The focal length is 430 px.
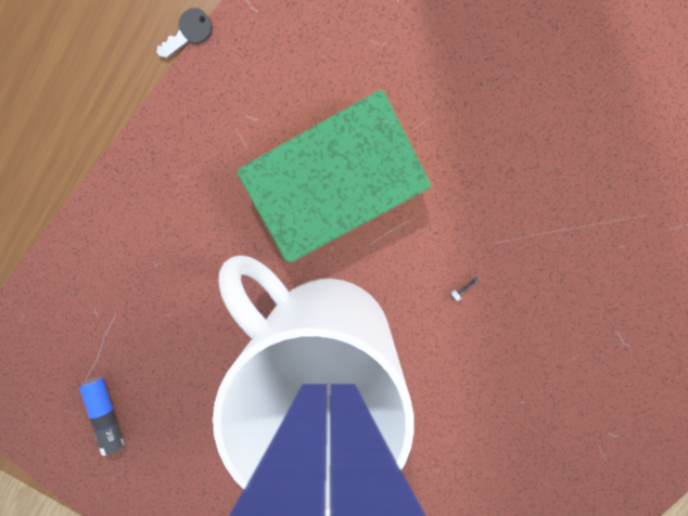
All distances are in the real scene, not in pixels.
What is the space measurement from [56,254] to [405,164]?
0.765ft

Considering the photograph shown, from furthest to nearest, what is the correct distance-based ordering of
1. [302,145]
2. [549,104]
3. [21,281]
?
[21,281] → [549,104] → [302,145]

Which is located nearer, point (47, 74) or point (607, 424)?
point (47, 74)

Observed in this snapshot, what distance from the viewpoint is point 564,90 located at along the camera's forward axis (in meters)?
0.262

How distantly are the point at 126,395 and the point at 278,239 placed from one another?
162 mm

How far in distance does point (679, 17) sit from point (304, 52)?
0.743ft

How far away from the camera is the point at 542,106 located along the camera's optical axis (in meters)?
0.264

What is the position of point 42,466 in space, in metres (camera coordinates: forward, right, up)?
(0.302, -0.213, -0.148)

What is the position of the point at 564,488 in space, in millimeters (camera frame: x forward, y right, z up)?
(296, 153, -160)

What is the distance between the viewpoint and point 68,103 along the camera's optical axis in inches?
10.64

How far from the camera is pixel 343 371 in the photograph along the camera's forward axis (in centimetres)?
28.4

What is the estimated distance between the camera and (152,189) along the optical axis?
0.275m

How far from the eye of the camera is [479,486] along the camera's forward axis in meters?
0.297

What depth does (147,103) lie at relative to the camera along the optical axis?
0.268 metres

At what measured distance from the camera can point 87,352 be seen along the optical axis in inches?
11.42

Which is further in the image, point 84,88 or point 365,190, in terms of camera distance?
point 84,88

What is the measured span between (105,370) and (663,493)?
39.4 cm
